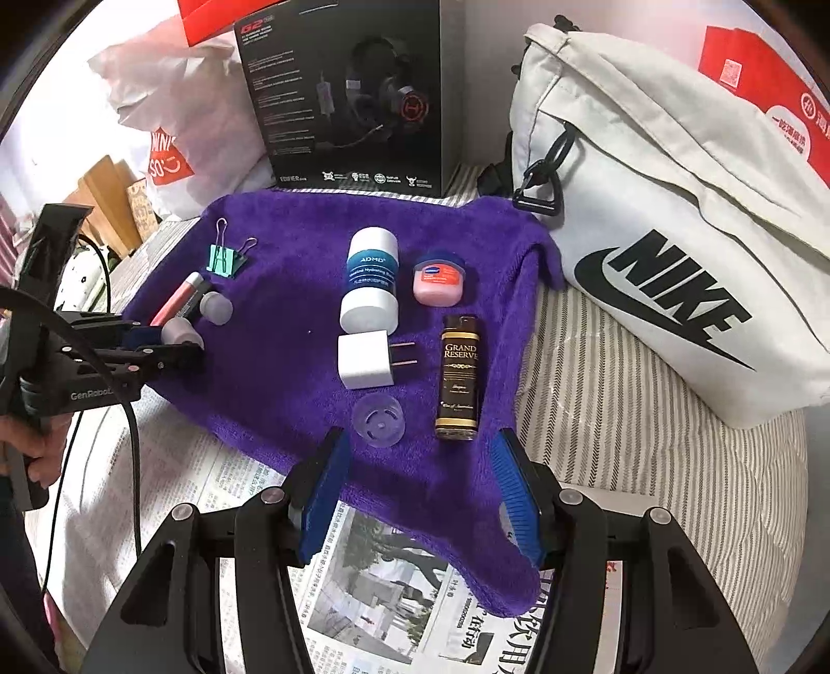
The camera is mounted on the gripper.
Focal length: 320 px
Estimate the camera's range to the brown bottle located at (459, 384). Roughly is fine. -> Somewhere near 18 cm.
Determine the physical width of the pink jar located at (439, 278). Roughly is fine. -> It measures about 3 cm.
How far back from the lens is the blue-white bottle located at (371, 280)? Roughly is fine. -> The camera is 19 cm from the blue-white bottle located at (371, 280).
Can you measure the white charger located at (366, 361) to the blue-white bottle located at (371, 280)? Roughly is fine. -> About 5 cm.
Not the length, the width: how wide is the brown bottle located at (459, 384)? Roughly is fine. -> Something like 2 cm.
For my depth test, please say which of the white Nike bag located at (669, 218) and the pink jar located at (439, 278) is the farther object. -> That's the pink jar.
